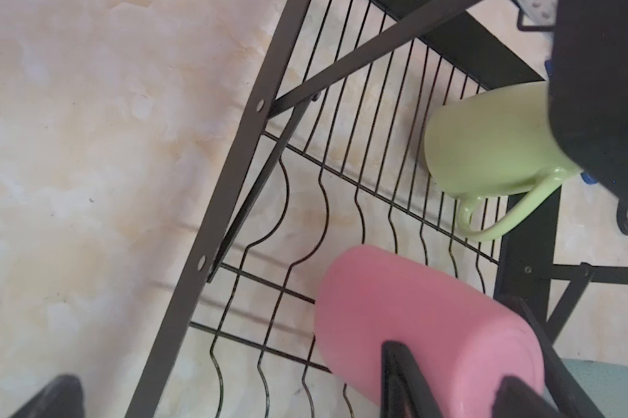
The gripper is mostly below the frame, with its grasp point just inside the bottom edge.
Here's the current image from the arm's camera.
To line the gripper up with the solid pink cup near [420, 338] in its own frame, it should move 6 centimeters right and 6 centimeters down.
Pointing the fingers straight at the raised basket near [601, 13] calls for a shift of 7 centimeters right and 7 centimeters up.
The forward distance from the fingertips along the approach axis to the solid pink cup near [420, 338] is 7 centimeters.
